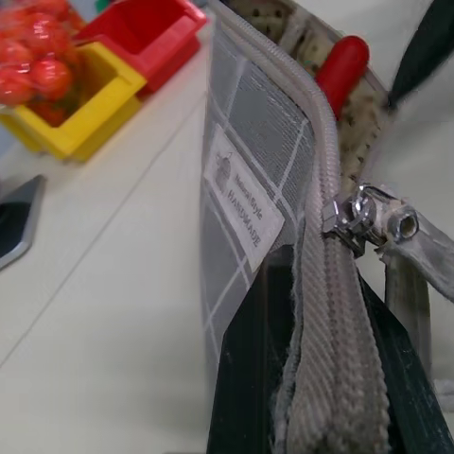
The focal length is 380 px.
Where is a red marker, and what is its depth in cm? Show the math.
Position in the image: (345, 65)
Endpoints: (323, 64), (357, 83)
Apparent span = sqrt((357 - 323)^2 + (83 - 64)^2) = 39 px
True span: about 1.5 cm
Distance = focal length * true span / apparent span = 380 * 1.5 / 39 = 14.6 cm
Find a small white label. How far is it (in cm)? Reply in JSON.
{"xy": [254, 218], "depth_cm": 11.9}
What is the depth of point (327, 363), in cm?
5.7
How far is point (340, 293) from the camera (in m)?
0.064
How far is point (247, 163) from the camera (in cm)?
12.7
